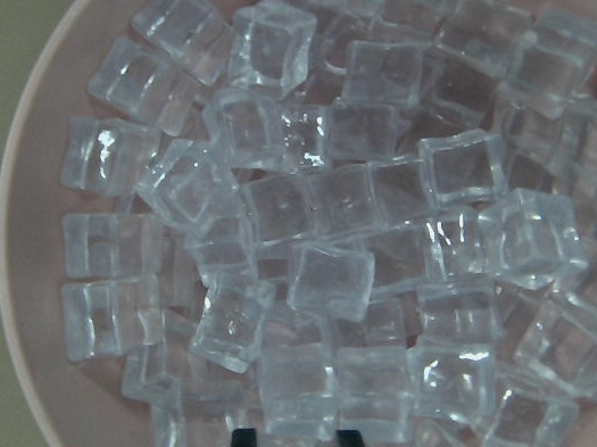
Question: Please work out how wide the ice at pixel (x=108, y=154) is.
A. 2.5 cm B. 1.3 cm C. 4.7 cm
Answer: A

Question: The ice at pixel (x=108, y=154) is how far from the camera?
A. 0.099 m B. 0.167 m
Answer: B

